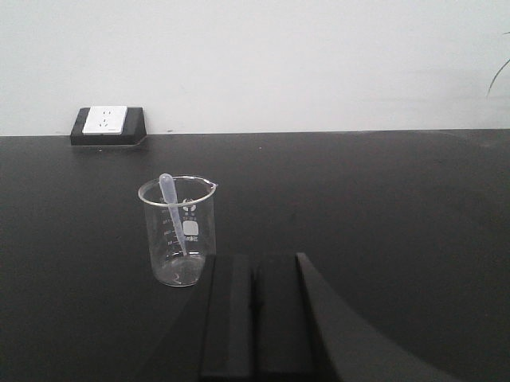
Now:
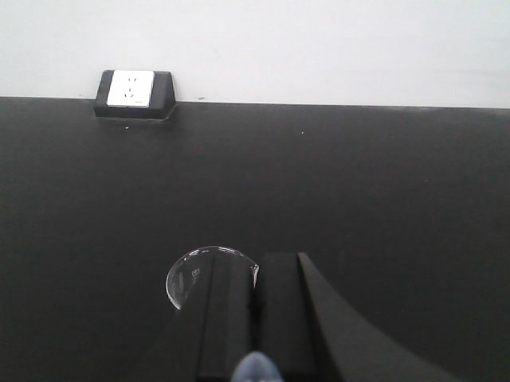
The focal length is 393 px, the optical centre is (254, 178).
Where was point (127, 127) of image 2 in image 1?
[100, 150]
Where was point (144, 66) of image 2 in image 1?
[118, 103]
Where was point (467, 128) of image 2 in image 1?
[398, 141]
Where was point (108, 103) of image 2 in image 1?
[84, 131]
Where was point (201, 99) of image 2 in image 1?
[169, 131]
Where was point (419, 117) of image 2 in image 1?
[359, 136]
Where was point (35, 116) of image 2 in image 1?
[13, 147]
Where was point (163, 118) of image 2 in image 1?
[135, 144]
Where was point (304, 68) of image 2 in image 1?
[258, 100]
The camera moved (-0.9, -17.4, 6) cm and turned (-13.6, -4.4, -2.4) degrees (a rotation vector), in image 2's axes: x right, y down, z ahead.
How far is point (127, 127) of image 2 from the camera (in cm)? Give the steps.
Match in image 1: (100, 150)
Lens distortion: small
Corrected for the turn = (100, 150) rotated by (13.6, 4.4, 2.4) degrees = (131, 49)
Shift in y = 49 − 127 = -78 px
Pixels from centre = 49 − 178 = -129 px
Depth = (focal length × move down − pixels from centre × move ahead) / shift = (393 × (-17.4) − (-129) × 6) / (-78) = (-6838.2 − (-774)) / (-78) = -6064.2 / (-78) = 77.7 cm
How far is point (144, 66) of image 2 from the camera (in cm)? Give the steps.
Match in image 1: (118, 103)
Lens distortion: small
Corrected for the turn = (118, 103) rotated by (13.6, 4.4, 2.4) degrees = (147, -3)
Shift in y = -3 − 66 = -69 px
Pixels from centre = -3 − 178 = -181 px
Depth = (focal length × move down − pixels from centre × move ahead) / shift = (393 × (-17.4) − (-181) × 6) / (-69) = (-6838.2 − (-1086)) / (-69) = -5752.2 / (-69) = 83.4 cm
